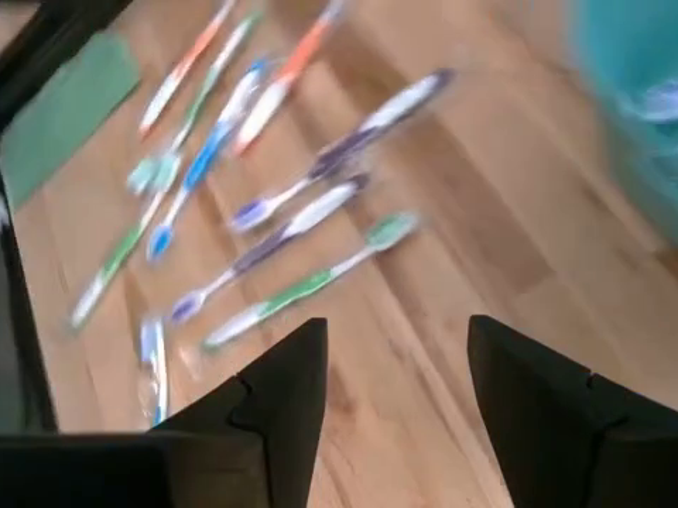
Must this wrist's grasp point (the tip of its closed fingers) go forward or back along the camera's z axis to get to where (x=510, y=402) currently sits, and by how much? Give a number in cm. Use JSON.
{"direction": "back", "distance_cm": 2.8}

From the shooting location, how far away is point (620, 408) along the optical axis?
2.38 inches

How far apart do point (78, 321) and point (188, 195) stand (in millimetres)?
155

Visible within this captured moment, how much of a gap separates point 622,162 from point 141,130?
1.259 feet

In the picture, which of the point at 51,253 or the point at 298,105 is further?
the point at 51,253

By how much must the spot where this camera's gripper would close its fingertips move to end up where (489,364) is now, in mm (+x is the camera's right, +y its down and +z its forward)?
(14, 4, -18)

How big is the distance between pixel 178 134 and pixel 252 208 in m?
0.111

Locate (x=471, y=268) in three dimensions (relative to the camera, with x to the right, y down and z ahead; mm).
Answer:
(79, 9, 268)

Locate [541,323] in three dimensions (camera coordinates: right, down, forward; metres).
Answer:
(0.111, 0.038, 0.245)

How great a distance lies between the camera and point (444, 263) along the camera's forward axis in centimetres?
27.6

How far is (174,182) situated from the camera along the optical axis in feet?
1.284

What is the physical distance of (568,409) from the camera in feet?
0.205

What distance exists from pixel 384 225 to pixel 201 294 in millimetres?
156

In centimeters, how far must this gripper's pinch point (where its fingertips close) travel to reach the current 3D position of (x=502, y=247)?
17.4

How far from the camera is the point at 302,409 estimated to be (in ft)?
0.257

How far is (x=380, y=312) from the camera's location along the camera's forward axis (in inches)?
11.37

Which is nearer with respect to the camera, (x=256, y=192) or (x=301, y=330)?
(x=301, y=330)

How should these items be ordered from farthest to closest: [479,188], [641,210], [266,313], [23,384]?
[23,384] → [266,313] → [479,188] → [641,210]

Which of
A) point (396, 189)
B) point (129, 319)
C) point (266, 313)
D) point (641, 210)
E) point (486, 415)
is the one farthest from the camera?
point (129, 319)

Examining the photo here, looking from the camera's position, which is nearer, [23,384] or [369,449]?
[369,449]

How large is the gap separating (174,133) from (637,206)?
354mm

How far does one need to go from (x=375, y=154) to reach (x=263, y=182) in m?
0.092

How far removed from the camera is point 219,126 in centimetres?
37.7

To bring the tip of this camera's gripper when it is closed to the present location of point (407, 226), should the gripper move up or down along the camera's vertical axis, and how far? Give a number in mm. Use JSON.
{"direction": "up", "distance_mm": 36}

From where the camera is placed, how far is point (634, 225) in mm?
233

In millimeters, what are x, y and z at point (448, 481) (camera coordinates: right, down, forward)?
(61, 128, 252)

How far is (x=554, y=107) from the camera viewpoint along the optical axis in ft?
0.862
